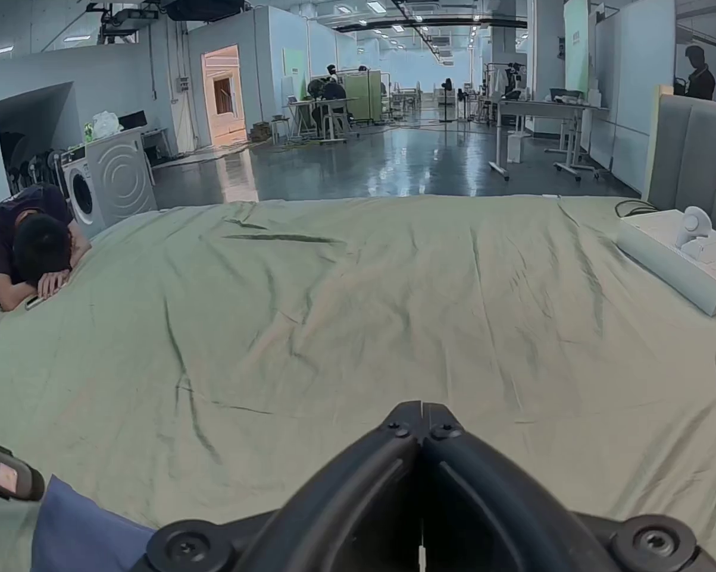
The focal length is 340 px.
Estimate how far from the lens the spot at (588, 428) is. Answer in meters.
Approximately 0.276 meters
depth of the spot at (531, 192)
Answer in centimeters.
Approximately 245.1 centimeters
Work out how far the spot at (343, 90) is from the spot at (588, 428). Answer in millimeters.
Approximately 6831 millimeters
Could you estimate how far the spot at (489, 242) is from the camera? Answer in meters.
Approximately 0.659 meters
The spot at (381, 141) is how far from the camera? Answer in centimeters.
Approximately 501.0 centimeters
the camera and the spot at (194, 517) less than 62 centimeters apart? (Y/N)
Y
